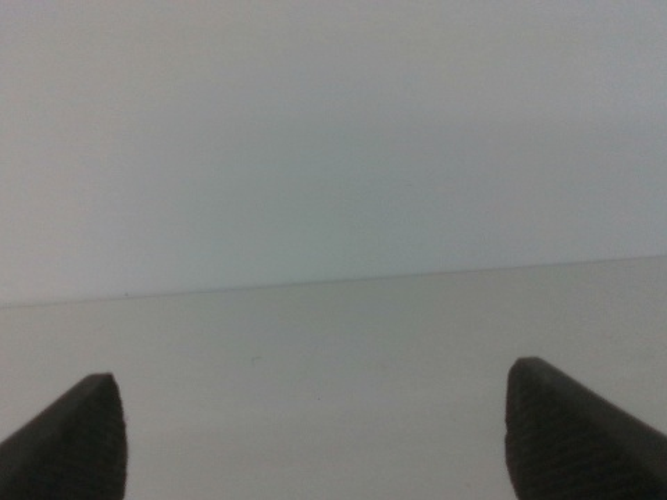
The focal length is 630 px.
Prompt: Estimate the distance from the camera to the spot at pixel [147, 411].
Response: 50.5 centimetres.

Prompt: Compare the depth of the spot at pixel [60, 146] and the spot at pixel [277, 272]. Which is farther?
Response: The spot at pixel [277, 272].

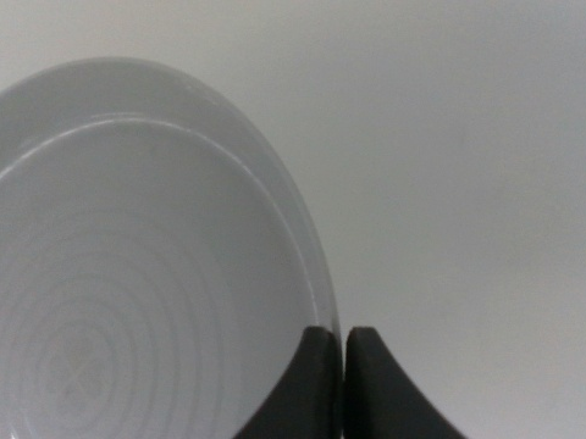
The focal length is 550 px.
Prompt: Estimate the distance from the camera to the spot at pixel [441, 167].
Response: 26.5 centimetres.

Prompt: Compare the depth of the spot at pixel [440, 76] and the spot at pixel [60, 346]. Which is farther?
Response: The spot at pixel [440, 76].

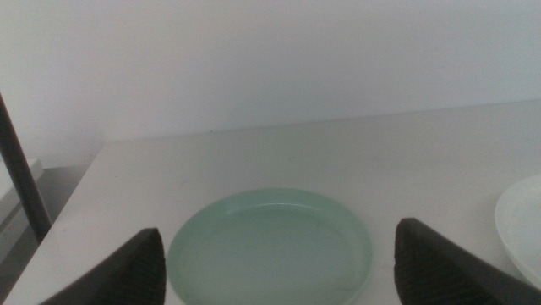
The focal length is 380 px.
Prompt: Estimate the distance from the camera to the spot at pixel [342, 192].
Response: 46.2 centimetres.

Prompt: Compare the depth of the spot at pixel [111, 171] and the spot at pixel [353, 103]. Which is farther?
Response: The spot at pixel [353, 103].

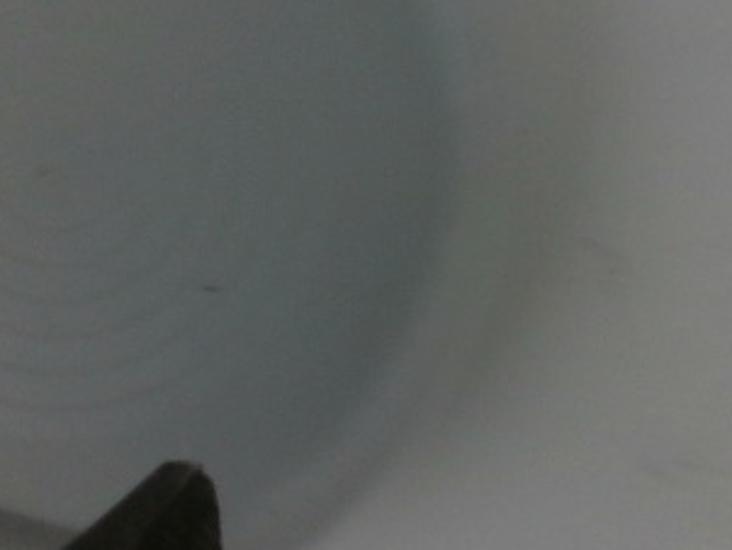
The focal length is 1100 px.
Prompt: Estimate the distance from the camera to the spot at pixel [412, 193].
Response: 20.9 centimetres.

